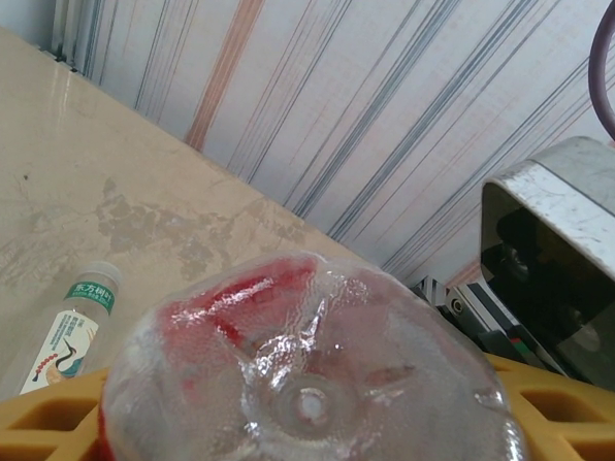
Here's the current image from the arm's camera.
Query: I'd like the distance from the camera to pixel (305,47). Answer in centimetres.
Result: Around 56.8 centimeters
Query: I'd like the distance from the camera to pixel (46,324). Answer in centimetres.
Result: Around 30.1 centimeters
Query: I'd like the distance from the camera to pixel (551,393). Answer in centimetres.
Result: Around 7.4 centimeters
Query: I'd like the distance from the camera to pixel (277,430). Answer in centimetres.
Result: Around 5.8 centimeters
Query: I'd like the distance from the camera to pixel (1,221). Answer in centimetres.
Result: Around 39.5 centimeters
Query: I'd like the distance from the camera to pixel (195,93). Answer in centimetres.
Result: Around 64.9 centimeters
